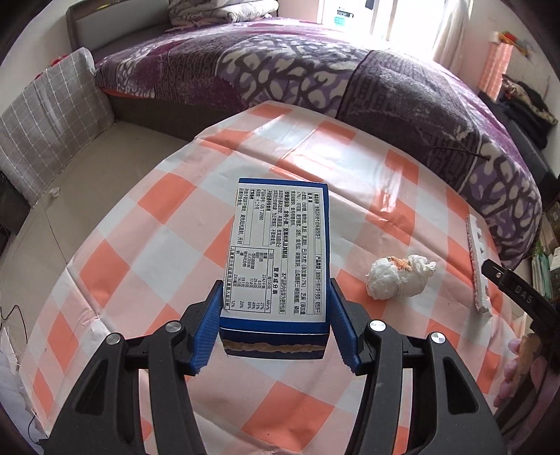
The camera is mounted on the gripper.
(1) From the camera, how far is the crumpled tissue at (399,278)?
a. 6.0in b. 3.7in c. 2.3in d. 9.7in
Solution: a
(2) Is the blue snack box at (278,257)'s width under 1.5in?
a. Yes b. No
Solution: b
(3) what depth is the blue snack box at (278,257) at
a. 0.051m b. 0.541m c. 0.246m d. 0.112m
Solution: d
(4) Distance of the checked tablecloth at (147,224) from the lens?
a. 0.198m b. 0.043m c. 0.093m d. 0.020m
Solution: a
